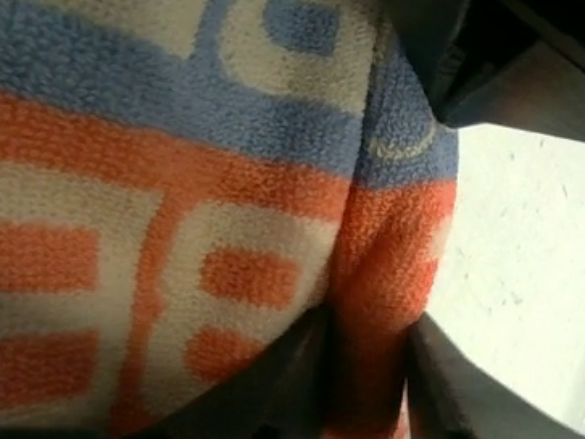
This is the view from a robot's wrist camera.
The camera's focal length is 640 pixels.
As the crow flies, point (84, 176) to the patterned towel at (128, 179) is 0.7 cm.
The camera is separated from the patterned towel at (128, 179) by 9.8 cm.
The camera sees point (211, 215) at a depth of 10.9 cm.
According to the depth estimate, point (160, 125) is 9.9 cm from the camera.
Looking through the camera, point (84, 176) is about 9.3 cm away.
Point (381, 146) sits 11.5 cm from the camera.
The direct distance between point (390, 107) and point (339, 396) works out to 6.2 cm.
